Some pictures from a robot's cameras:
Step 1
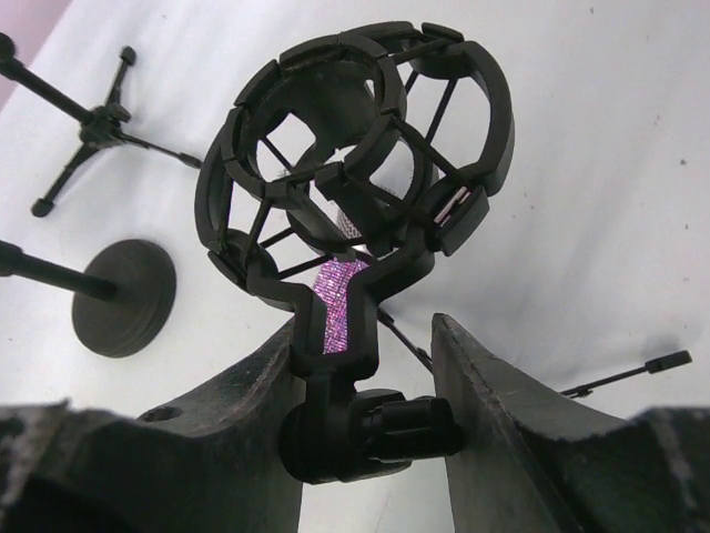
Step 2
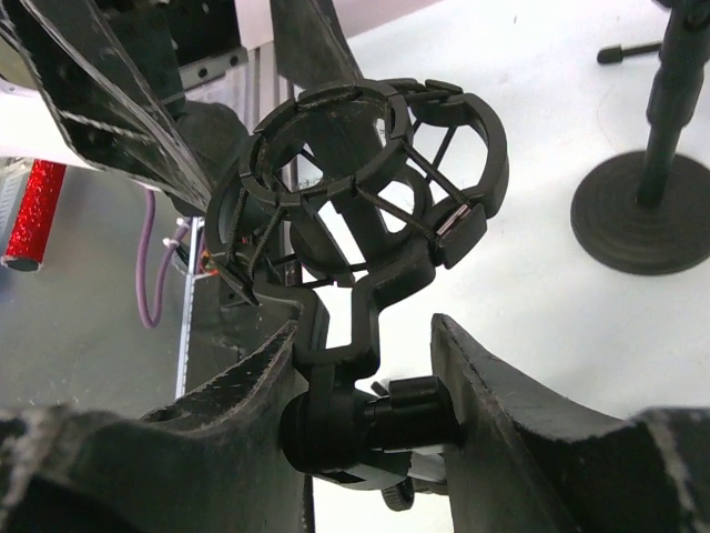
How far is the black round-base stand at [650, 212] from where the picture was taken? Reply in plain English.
The black round-base stand at [650, 212] sits about 0.351 m away.

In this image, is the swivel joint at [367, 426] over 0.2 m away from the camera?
No

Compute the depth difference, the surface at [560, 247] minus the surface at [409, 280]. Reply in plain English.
Around 0.265 m deeper.

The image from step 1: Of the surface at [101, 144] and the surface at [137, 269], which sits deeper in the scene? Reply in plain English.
The surface at [101, 144] is farther.

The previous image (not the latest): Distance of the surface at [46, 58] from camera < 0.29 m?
No

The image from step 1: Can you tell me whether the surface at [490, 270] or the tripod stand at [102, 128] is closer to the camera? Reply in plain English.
The surface at [490, 270], it seems.

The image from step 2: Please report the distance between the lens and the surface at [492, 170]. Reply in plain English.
Somewhere near 0.126 m.

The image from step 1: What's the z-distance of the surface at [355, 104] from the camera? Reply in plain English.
0.154 m from the camera.

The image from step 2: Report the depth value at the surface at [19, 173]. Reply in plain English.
I'd say 0.780 m.

